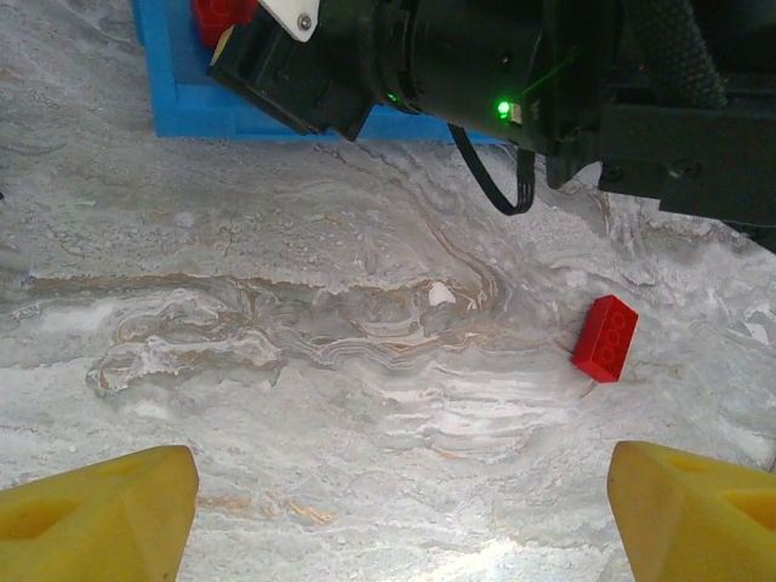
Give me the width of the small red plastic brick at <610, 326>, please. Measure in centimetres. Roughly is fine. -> Maybe 4 centimeters.
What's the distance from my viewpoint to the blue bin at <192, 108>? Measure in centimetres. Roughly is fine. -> Depth: 25 centimeters.
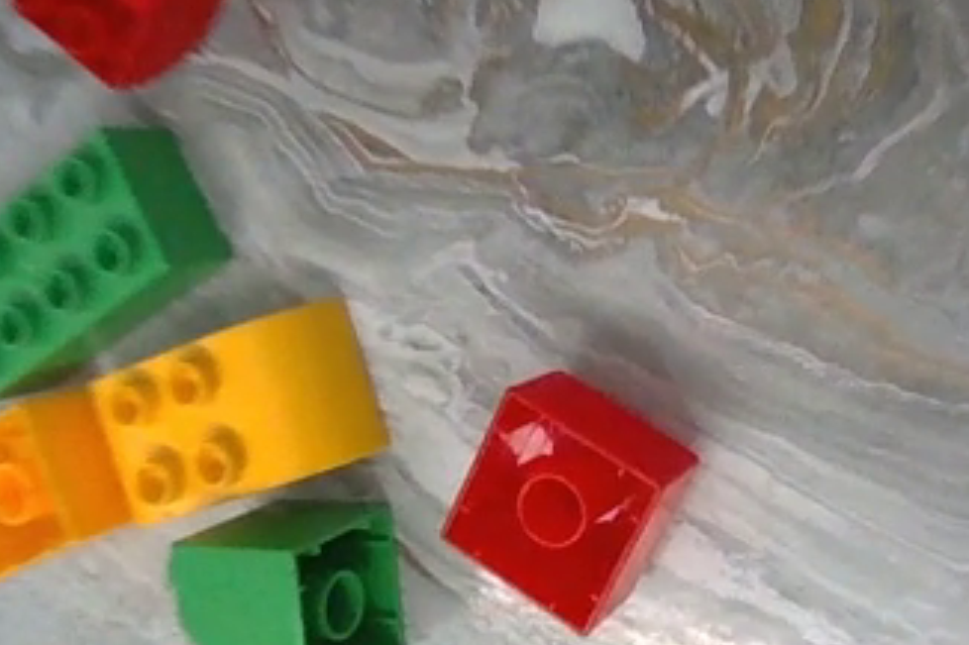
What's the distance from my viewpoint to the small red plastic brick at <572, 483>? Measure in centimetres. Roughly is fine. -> Depth: 19 centimeters.
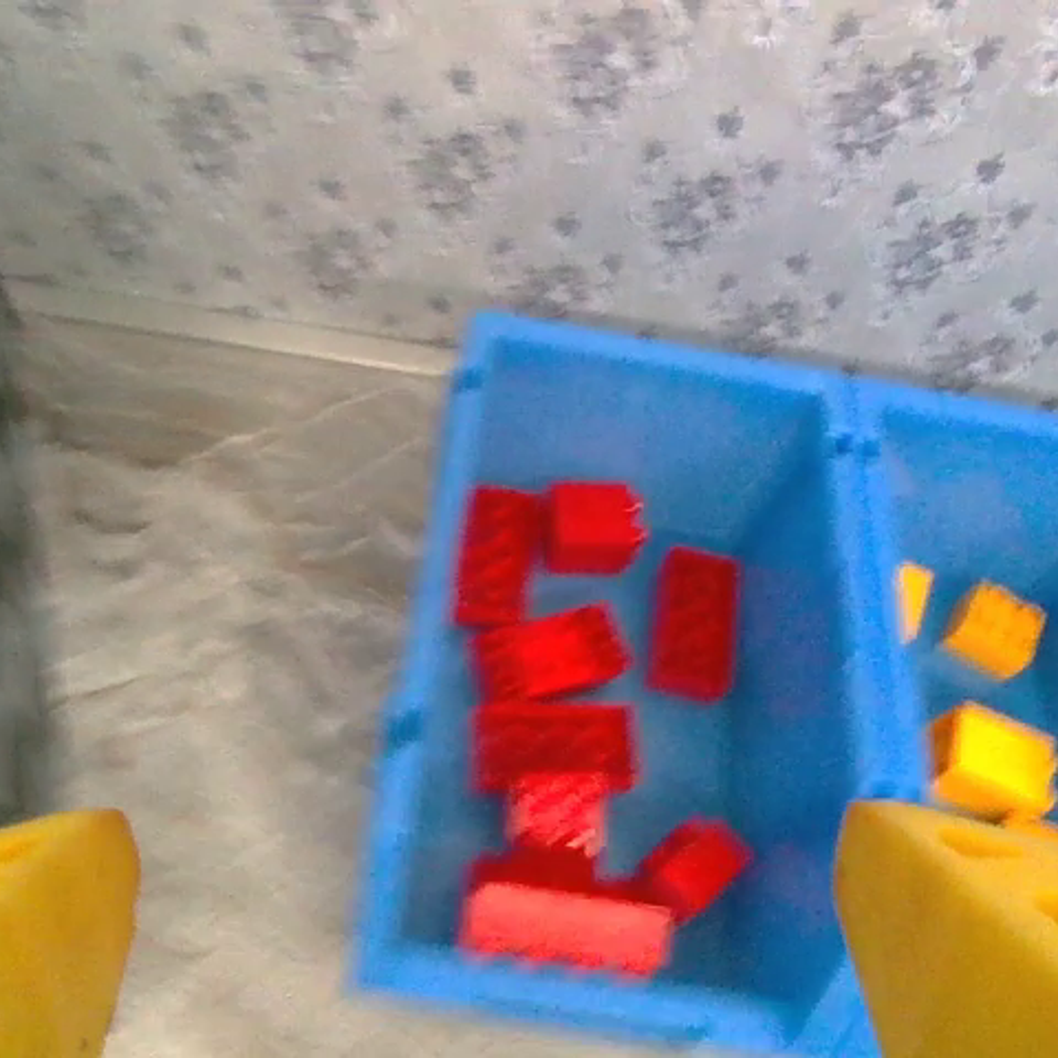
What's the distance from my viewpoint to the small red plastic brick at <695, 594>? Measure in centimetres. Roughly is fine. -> Depth: 39 centimeters.
